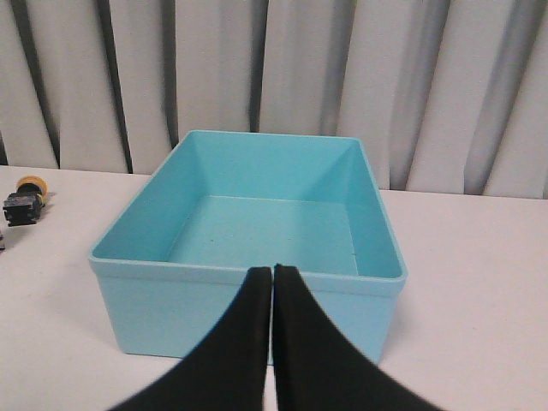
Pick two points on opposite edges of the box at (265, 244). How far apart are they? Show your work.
Actual size: about 23.8 cm
Opposite edges: (98, 241), (397, 248)
Apparent size = sqrt((397 - 98)^2 + (248 - 241)^2) = 299 px
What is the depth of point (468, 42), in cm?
54.8
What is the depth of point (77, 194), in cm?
63.3
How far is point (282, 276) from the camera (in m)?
0.10
